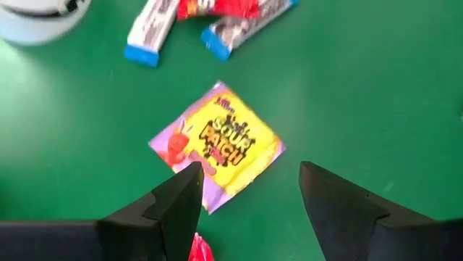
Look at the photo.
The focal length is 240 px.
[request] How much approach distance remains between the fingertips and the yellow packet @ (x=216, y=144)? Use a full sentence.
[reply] In the pointing direction, the distance still to close between the jaws and the yellow packet @ (x=216, y=144) is 2.9 inches.
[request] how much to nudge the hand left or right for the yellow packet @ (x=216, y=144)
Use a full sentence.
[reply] The lateral move that lines the hand up with the yellow packet @ (x=216, y=144) is 0.9 inches to the left.
